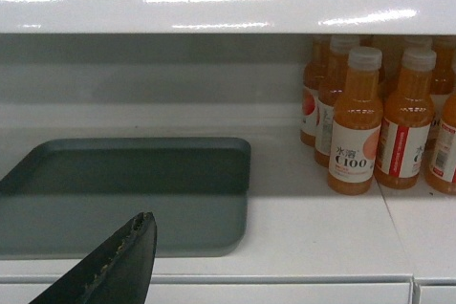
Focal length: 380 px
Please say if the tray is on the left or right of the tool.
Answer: Left.
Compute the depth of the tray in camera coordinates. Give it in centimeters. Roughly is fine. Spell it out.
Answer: Fifty-one centimetres.
